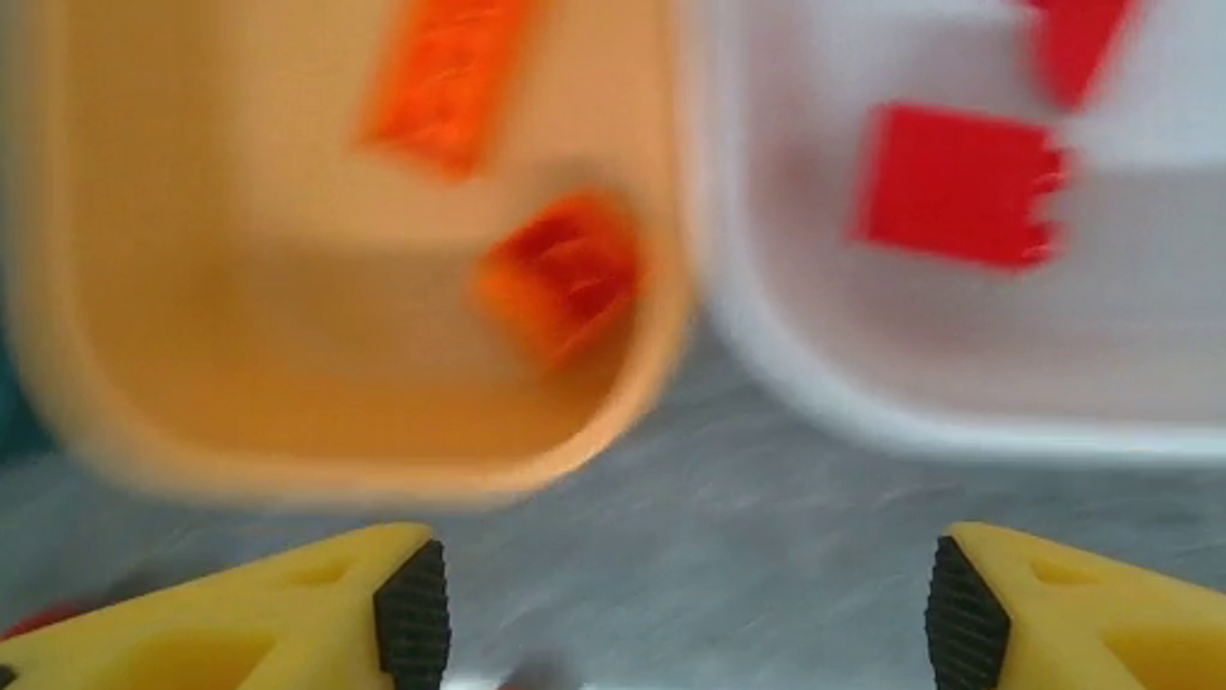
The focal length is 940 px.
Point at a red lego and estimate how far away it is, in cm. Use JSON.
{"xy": [957, 183], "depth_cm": 19.9}
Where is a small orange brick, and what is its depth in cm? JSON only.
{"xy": [436, 111], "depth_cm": 25.0}
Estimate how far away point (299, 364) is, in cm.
27.0
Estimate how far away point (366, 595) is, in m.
0.07
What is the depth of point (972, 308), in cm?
22.8
